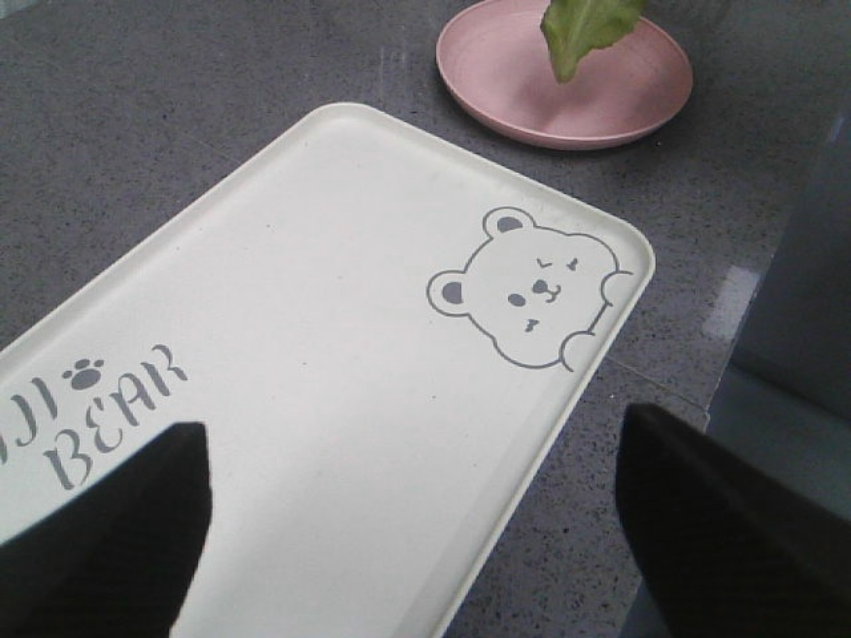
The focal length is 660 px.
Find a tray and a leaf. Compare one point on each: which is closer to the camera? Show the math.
Tray: pixel (334, 334), depth ≈ 37.8 cm
Leaf: pixel (587, 28), depth ≈ 42.2 cm
Compare the depths: 37.8 < 42.2
Closer: tray
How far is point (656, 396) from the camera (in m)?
0.36
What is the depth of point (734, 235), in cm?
44.0
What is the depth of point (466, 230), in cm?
43.1
